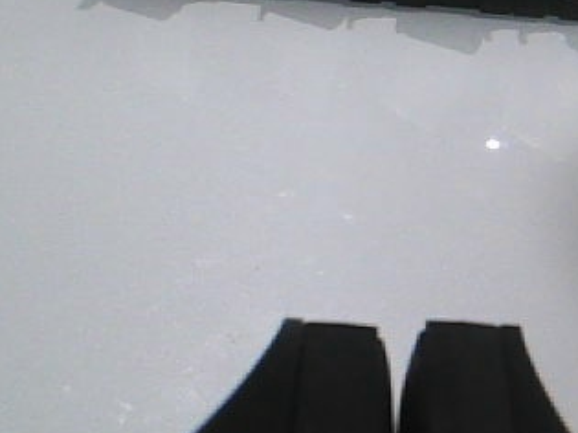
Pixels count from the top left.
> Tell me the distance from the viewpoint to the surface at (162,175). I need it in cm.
49.4
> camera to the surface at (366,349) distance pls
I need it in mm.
111
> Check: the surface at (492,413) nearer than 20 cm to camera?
yes
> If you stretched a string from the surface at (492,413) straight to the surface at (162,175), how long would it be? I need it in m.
0.410
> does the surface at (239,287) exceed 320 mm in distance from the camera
yes
